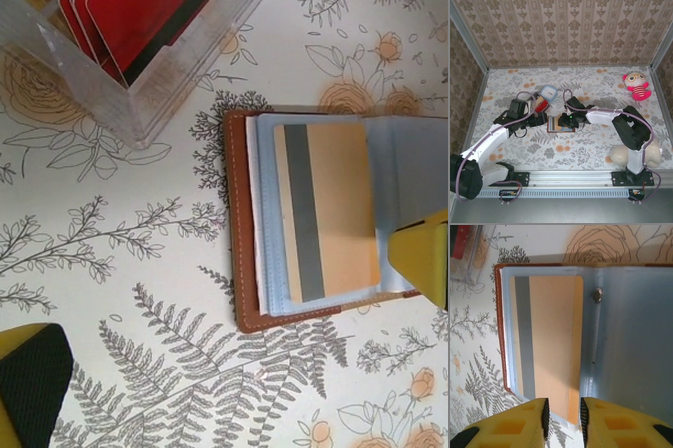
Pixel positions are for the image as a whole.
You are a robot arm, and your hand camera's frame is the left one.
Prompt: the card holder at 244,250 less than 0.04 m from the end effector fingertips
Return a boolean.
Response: false

